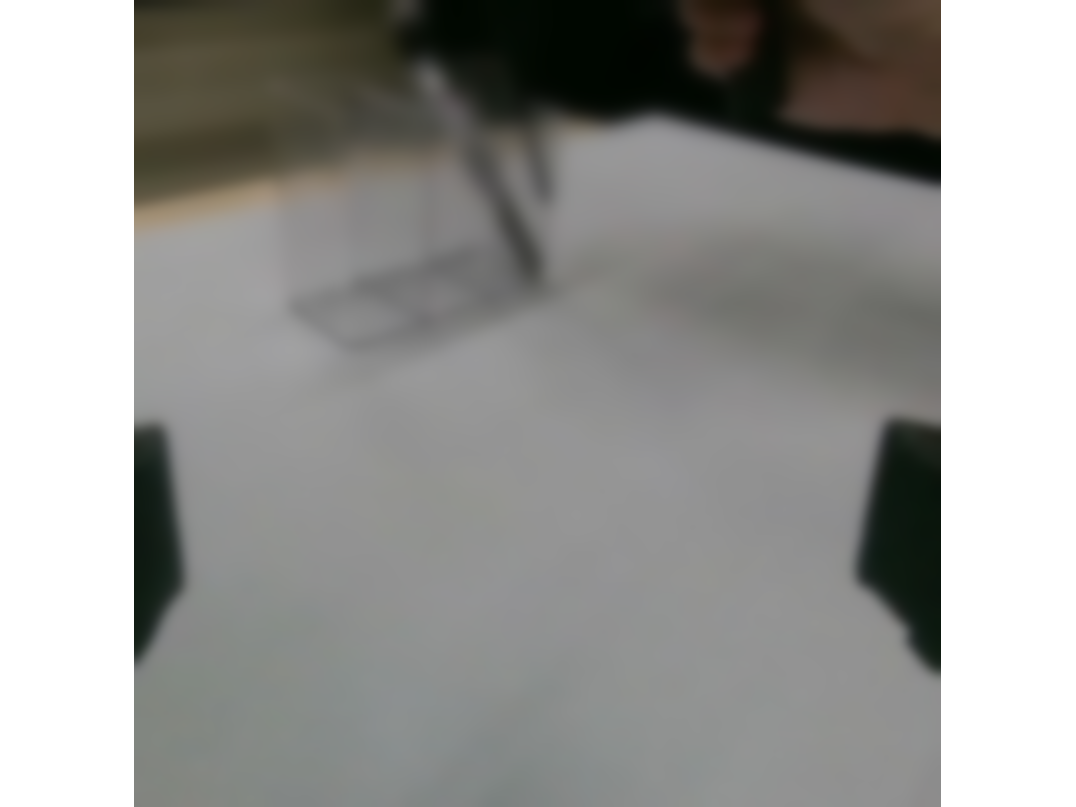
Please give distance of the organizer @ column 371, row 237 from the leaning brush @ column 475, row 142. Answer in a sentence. A string stretched from the organizer @ column 371, row 237 to the leaning brush @ column 475, row 142 would measure 62mm.
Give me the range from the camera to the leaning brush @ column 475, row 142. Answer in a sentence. The depth of the leaning brush @ column 475, row 142 is 311mm.
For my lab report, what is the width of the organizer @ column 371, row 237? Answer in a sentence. Edge to edge, the organizer @ column 371, row 237 spans 130mm.
